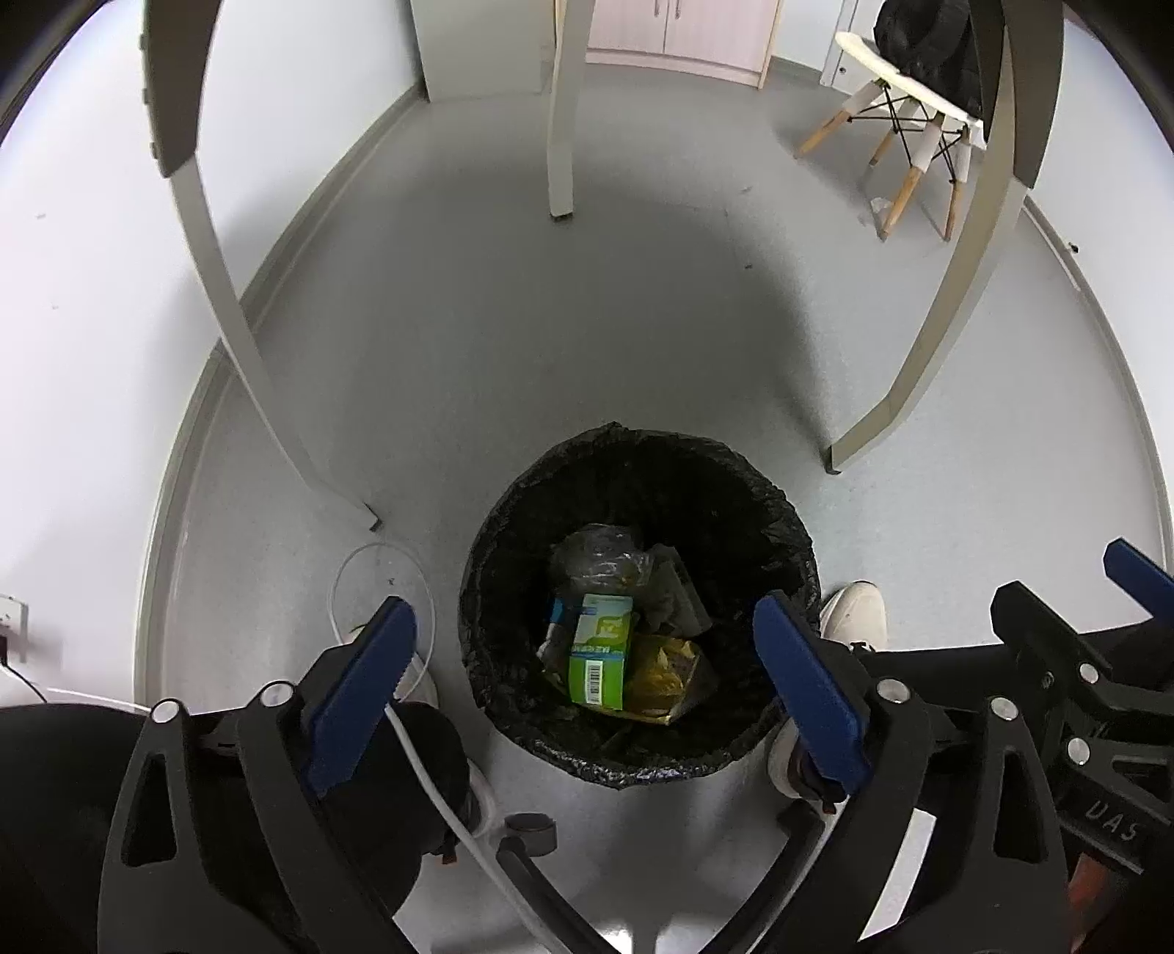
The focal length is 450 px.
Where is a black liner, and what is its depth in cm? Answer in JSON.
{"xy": [660, 452], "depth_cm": 34.2}
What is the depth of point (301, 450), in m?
0.375
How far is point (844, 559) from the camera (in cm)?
55.7
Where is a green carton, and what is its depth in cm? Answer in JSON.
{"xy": [602, 652], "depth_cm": 36.9}
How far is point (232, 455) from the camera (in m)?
0.610
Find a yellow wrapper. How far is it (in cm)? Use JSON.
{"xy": [672, 678], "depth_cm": 35.7}
